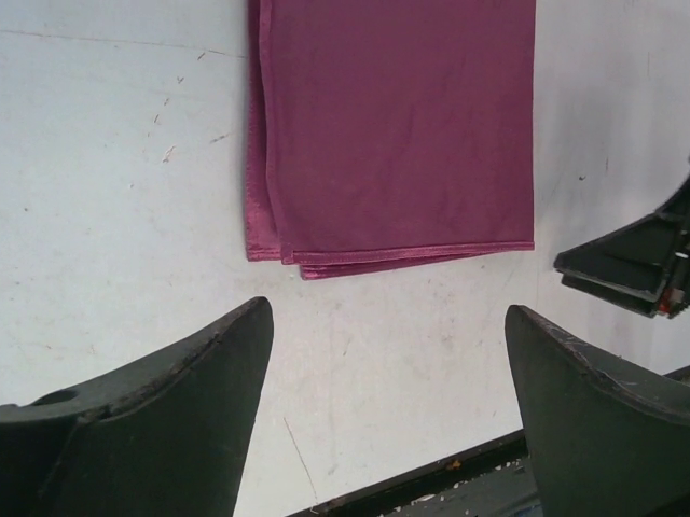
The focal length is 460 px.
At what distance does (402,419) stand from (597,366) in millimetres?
306

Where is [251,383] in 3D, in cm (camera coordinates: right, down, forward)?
(-2.6, 3.5, 13.3)

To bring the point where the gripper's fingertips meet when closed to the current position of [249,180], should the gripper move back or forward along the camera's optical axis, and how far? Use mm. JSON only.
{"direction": "forward", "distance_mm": 150}

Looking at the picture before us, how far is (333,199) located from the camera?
0.323 meters

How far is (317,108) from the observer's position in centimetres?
31.4

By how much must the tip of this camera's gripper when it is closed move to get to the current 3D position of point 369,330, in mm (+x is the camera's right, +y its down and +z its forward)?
(6, 36, 202)

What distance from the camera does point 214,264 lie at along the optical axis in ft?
0.966

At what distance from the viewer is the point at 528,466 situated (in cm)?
45.0

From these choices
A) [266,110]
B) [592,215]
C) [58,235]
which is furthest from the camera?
[592,215]

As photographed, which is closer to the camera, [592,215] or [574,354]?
[574,354]

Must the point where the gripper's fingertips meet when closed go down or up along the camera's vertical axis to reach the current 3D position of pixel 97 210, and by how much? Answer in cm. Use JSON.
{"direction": "up", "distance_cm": 4.4}

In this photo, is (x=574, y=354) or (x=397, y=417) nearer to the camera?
(x=574, y=354)

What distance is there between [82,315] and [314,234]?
0.141m

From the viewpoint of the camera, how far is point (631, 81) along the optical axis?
483 millimetres

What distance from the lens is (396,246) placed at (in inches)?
13.74

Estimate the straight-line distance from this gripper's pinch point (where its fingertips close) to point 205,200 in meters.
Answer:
0.178

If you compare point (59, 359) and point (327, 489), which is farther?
point (327, 489)

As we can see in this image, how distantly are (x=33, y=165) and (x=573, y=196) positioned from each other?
1.440ft

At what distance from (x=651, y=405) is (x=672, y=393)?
10mm

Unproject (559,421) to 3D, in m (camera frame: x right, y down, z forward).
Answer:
(0.048, 0.036, 0.098)

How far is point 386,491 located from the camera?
0.373 meters

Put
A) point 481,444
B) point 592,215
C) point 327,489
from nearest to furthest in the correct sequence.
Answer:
point 327,489 < point 481,444 < point 592,215

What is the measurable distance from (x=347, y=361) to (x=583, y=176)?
0.314 meters

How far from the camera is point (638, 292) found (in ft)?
1.043

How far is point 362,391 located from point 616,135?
0.389m

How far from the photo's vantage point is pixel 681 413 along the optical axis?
5.9cm

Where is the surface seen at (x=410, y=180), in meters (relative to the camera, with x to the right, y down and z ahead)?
(0.050, -0.059, 0.349)
